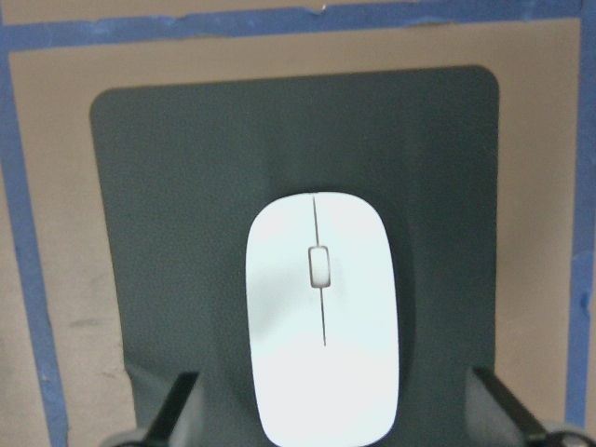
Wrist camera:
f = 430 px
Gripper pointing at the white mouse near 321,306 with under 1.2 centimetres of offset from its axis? no
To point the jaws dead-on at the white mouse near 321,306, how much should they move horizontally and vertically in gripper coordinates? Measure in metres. Left 0.004 metres, up 0.026 metres.
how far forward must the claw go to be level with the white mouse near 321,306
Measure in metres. Approximately 0.008 metres.
